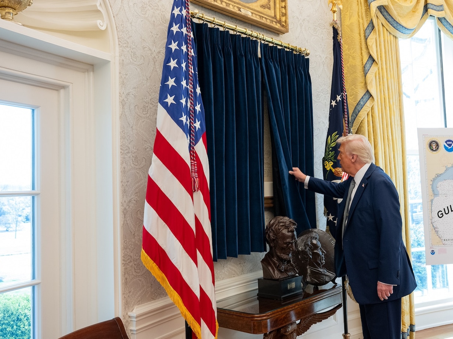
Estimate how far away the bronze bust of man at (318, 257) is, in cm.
269.3
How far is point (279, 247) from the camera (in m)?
2.480
